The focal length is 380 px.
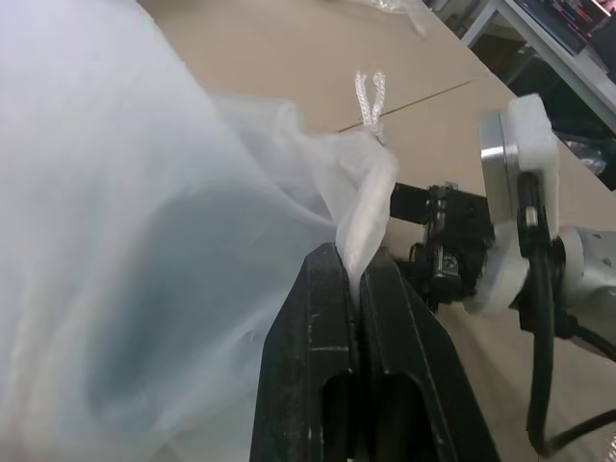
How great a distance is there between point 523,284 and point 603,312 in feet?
0.160

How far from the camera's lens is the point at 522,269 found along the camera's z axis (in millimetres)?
166

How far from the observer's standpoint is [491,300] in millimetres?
176

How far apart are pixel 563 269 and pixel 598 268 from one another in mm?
15

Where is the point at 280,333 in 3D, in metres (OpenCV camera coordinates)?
(-0.005, 0.017, 0.065)

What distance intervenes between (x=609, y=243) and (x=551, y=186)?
7.6 cm

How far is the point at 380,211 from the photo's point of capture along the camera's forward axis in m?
0.086

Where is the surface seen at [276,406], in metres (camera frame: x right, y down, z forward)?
(-0.005, 0.026, 0.057)

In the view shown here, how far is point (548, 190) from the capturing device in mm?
143

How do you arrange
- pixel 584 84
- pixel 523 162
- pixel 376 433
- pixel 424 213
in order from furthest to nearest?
pixel 584 84 > pixel 424 213 > pixel 523 162 > pixel 376 433

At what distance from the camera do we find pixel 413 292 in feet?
0.233

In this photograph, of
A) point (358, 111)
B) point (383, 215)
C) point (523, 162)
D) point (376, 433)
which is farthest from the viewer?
point (358, 111)

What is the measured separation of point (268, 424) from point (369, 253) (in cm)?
3.9

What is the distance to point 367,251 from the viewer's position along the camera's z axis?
0.262 feet

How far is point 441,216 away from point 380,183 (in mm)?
112

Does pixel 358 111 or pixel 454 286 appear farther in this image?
pixel 358 111

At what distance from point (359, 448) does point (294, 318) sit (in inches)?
1.00

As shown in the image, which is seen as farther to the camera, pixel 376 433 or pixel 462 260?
pixel 462 260

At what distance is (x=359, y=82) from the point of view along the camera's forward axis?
0.375 m

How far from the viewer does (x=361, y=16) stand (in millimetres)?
486

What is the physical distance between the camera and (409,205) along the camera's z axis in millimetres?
224

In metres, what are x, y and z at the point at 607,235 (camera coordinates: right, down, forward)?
(0.154, 0.002, 0.192)

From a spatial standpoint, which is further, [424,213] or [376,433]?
[424,213]
